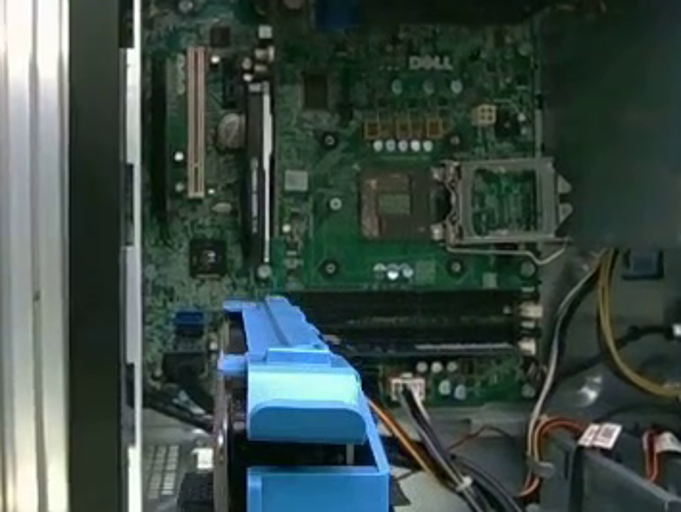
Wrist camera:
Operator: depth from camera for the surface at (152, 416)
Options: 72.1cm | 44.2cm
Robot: 44.2cm
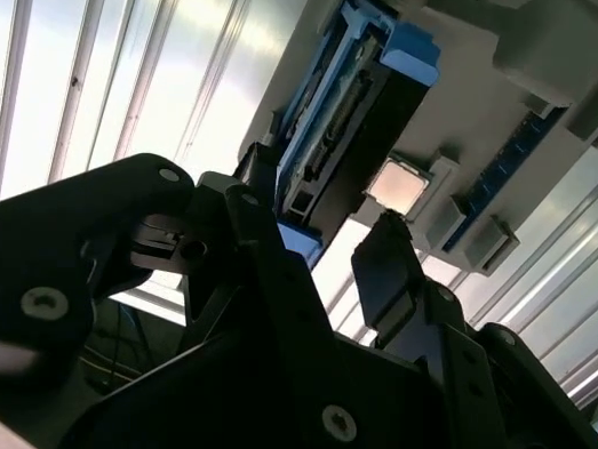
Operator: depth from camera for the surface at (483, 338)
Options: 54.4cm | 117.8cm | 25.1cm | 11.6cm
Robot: 11.6cm
